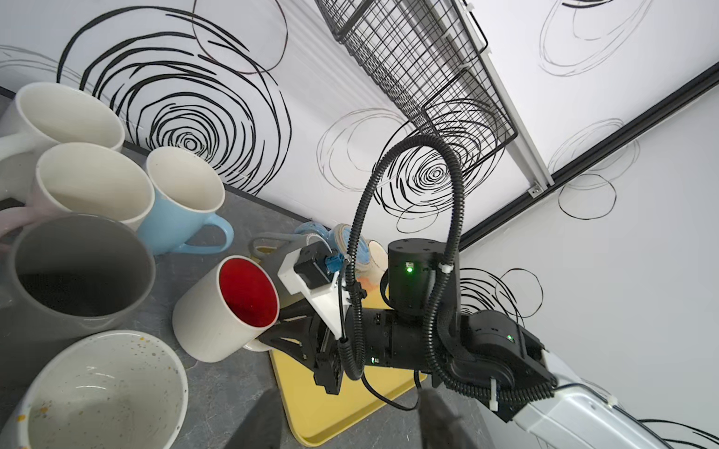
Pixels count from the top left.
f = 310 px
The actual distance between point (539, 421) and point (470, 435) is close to 19.3 inches.
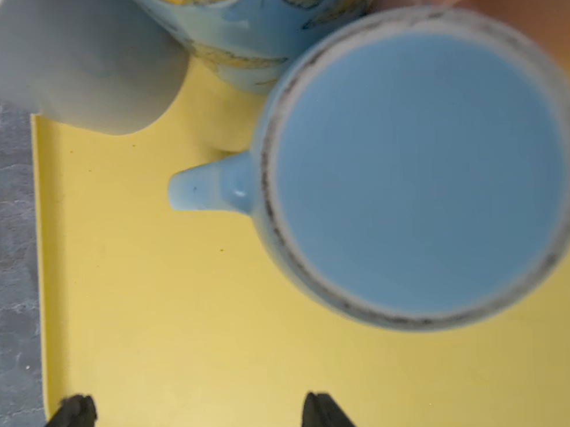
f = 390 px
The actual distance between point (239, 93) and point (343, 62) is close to 4.5 inches.
